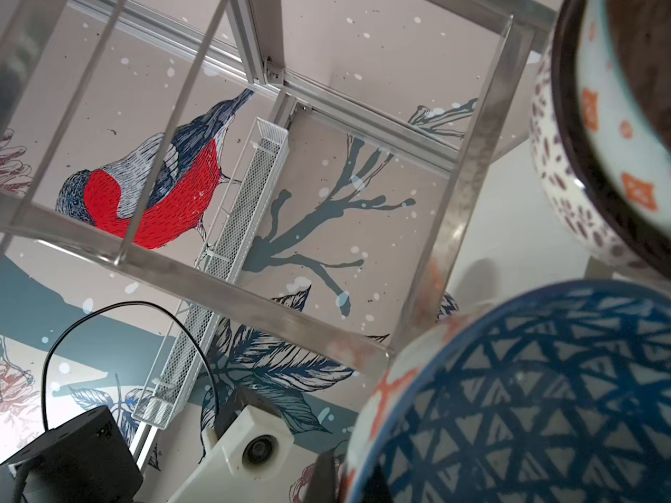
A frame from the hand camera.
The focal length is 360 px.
Where along the depth axis is the point at (597, 438), counting from the camera (centimetres)? Round it.
=> 11
i need the depth for the point at (44, 141)
[centimetres] Round it.
=> 64
At what distance from the camera does the point at (272, 128) appear (centimetres)? Round it.
=> 55
Let me know the depth of the point at (19, 376). [centimetres] Round it.
=> 60
How far away from the viewer does the point at (598, 485) sit (centimetres)? Round it.
=> 11
